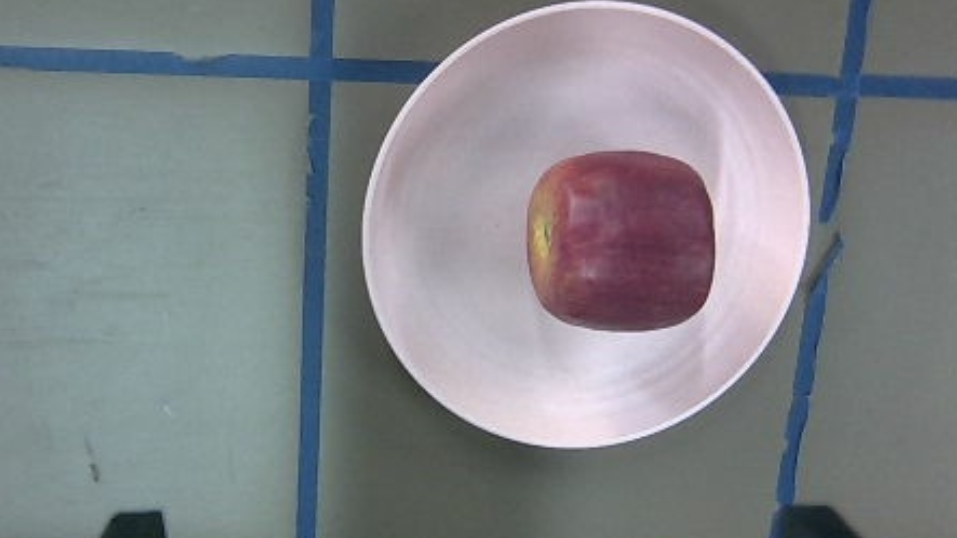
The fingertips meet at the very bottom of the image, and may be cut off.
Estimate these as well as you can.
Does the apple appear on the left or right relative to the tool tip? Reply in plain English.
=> Right, no doubt.
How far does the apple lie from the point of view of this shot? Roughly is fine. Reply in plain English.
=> About 387 mm from the camera.
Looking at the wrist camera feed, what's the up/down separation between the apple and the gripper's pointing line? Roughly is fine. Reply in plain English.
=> Go 18 mm up.
